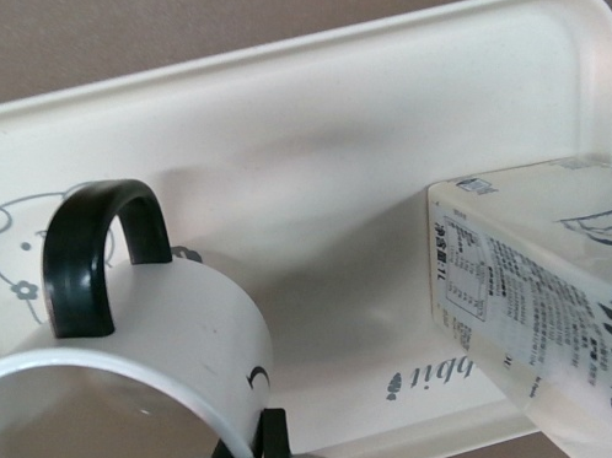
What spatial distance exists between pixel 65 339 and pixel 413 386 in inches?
7.27

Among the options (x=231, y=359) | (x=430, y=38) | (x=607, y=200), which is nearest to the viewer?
(x=231, y=359)

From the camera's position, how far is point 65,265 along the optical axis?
4.48 inches

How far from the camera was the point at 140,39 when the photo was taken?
18.2cm

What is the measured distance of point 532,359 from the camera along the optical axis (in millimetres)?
168

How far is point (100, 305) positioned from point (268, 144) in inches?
4.10

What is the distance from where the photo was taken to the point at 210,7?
183mm

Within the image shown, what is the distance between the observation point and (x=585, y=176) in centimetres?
19.7

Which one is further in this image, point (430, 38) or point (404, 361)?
point (404, 361)

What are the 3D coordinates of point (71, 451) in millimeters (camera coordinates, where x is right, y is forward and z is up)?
(-89, 173, -85)

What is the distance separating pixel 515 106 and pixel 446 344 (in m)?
0.119

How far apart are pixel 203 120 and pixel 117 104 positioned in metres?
0.033

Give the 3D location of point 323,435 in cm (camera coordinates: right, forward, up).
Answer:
(0.9, 24.9, -11.1)

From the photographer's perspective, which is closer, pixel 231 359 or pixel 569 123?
pixel 231 359

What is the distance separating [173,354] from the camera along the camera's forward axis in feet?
0.410

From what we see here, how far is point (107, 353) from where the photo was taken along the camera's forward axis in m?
0.116

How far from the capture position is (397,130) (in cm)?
20.7

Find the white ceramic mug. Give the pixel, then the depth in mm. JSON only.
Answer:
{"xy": [125, 362], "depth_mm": 115}
